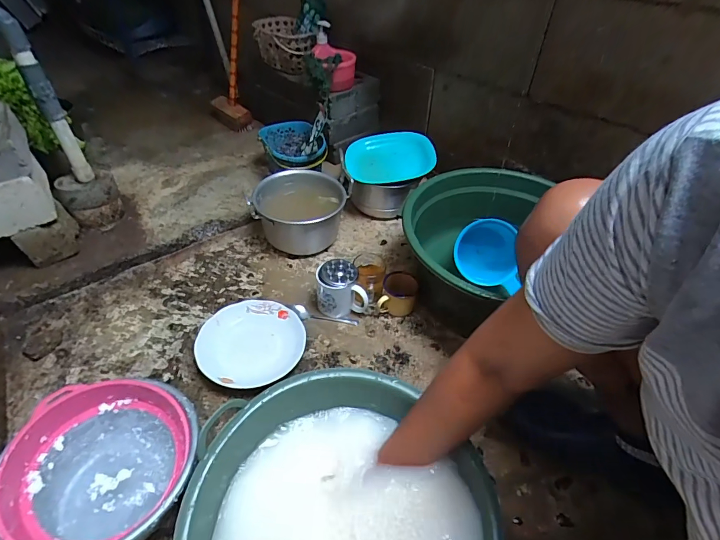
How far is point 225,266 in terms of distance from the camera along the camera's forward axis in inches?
35.97

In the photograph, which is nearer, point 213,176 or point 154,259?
point 154,259

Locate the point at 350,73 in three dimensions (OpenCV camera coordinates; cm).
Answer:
(-2.7, -53.9, 107.6)

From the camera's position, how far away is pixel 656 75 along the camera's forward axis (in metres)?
0.677

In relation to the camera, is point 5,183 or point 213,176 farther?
point 213,176

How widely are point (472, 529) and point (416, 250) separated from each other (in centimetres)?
44.5

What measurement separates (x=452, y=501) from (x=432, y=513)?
1.15 inches

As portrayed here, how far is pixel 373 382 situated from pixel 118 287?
2.012 ft

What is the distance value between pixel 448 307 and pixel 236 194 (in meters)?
0.638

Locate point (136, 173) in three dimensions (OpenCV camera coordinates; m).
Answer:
(-0.647, -0.280, 1.138)

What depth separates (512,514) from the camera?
1.897ft

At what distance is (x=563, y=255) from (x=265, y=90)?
48.61 inches

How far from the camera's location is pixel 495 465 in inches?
24.65

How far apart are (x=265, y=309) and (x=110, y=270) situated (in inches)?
14.33

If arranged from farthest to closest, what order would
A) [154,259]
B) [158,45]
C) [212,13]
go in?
[158,45], [212,13], [154,259]

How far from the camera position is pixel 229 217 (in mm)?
1000

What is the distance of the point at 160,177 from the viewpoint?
1.135 metres

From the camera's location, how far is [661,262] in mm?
223

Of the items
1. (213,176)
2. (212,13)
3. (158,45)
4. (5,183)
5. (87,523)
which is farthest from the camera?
(158,45)

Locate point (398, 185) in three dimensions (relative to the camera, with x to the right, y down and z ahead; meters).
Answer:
(0.094, -0.205, 0.950)

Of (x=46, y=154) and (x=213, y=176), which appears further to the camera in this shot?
(x=213, y=176)

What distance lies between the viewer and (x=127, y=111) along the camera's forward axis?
148.6 centimetres

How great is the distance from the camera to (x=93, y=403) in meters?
0.572
